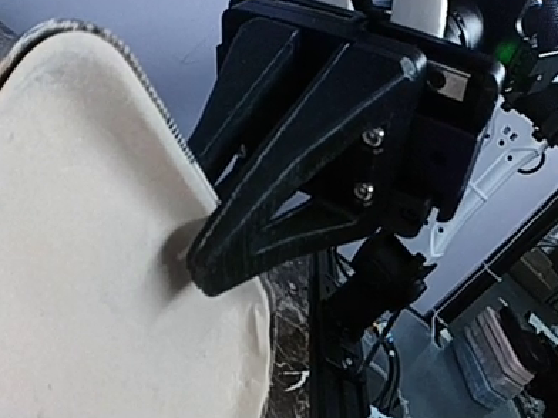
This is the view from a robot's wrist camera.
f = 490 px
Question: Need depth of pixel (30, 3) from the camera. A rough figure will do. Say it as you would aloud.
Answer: Sixty-eight centimetres

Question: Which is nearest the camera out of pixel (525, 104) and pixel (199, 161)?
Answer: Pixel (199, 161)

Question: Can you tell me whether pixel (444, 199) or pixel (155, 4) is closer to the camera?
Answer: Pixel (444, 199)

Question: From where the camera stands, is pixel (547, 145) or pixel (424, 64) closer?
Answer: Pixel (424, 64)

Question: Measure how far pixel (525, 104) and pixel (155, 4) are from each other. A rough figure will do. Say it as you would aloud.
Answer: Fifty-three centimetres

